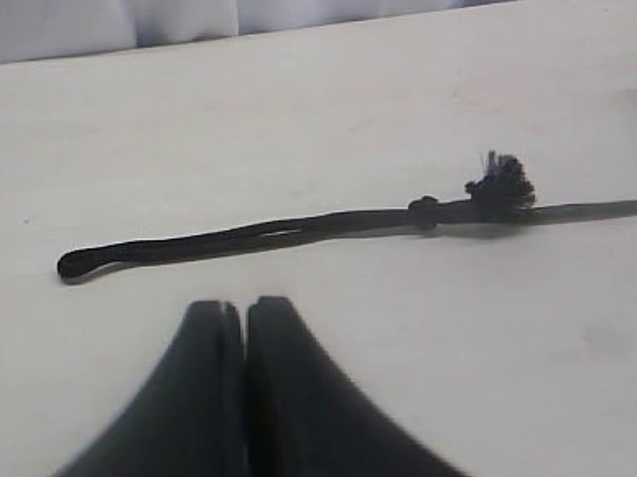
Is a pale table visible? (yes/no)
yes
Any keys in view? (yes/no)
no
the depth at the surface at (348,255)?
17.4 inches
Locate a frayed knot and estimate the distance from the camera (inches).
(501,183), 18.3 inches
